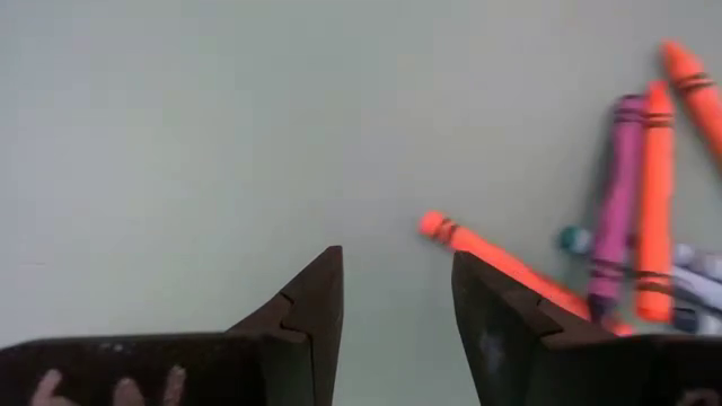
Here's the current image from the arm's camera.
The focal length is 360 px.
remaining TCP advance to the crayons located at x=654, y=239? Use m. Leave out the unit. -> 0.011
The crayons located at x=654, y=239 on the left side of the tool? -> no
